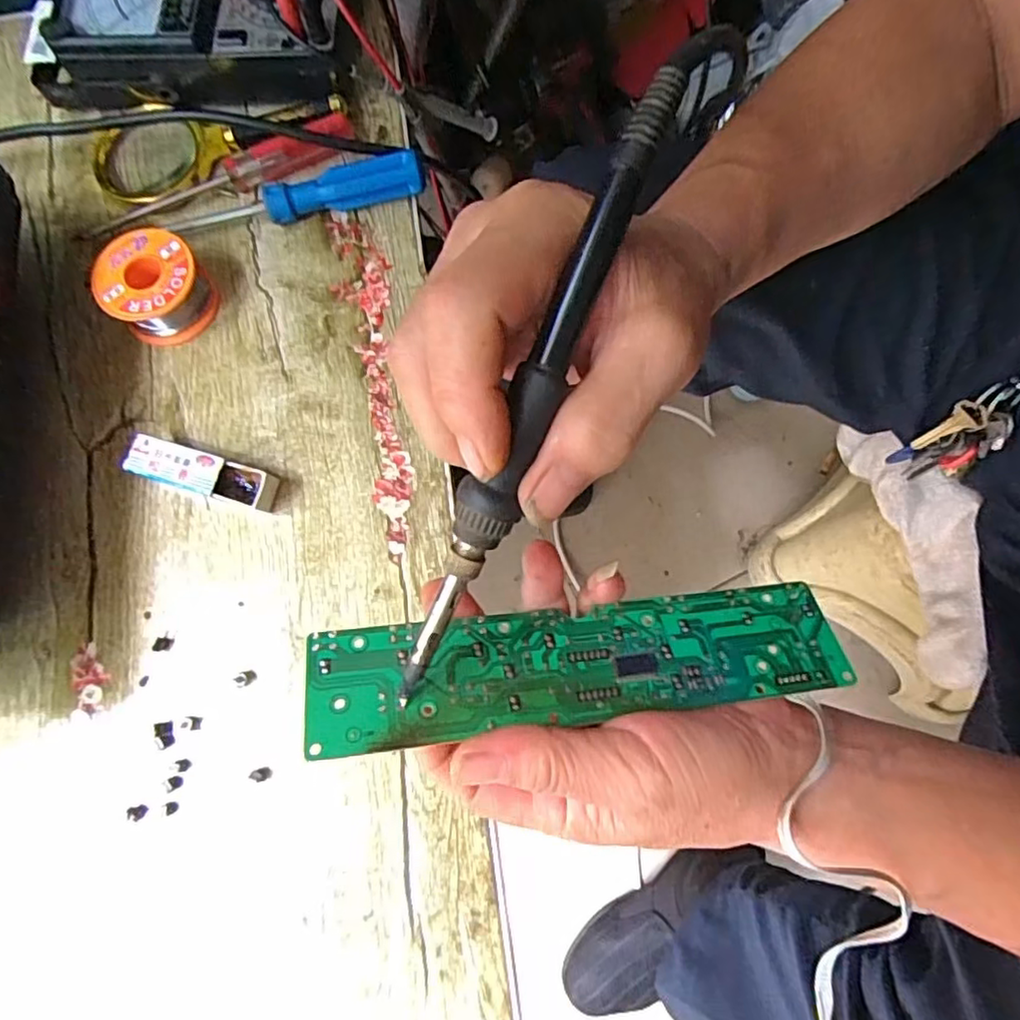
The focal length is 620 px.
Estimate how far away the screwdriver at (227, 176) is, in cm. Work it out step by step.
Edge pixels: (81, 237), (353, 128)
True span parallel to the image plane ≈ 17.0 cm
Span in the image = √((353 - 81)² + (237 - 128)²) = 293 px
Distance = focal length · true span / span in the image = 620 · 17.0 / 293 = 36.0 cm
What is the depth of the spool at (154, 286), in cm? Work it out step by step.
Edge pixels: (91, 292), (218, 292)
True span parallel to the image plane ≈ 7.0 cm
Span in the image = 218 - 91 = 127 px
Distance = focal length · true span / span in the image = 620 · 7.0 / 127 = 34.2 cm
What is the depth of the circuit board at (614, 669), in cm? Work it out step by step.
Edge pixels: (305, 699), (834, 636)
True span parallel to the image plane ≈ 20.4 cm
Span in the image = √((834 - 305)² + (699 - 636)²) = 533 px
Distance = focal length · true span / span in the image = 620 · 20.4 / 533 = 23.7 cm
